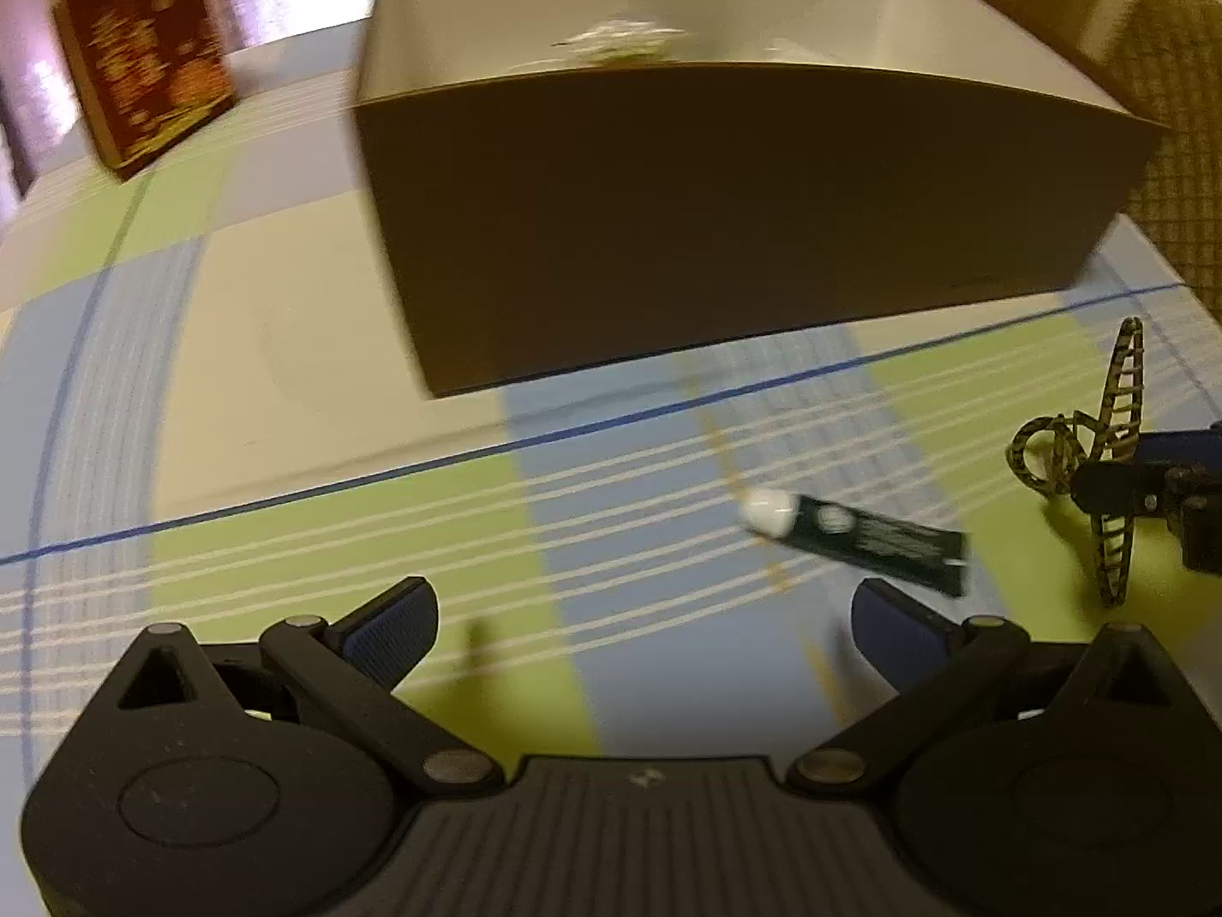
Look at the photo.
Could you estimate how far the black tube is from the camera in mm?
200 mm
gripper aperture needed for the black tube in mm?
19 mm
